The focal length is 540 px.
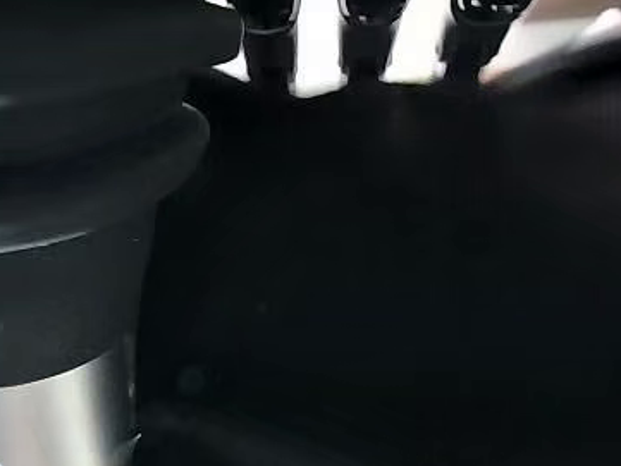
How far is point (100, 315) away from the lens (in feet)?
0.205

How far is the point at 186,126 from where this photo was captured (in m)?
0.064

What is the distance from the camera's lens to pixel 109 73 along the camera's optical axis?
0.052 meters

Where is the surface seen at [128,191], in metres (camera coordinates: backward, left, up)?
(-0.057, 0.019, 0.004)

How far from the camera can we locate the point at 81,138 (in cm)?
5.3

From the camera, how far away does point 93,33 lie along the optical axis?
0.050 metres

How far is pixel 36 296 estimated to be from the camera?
0.184ft

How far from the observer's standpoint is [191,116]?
66 millimetres

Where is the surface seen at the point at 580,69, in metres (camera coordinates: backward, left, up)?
(-0.132, -0.062, 0.037)

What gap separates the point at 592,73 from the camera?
0.131 meters

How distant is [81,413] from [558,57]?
13.0 centimetres

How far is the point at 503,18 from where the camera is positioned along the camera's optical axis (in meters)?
0.123

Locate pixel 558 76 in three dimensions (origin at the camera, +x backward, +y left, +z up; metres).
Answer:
(-0.132, -0.057, 0.036)
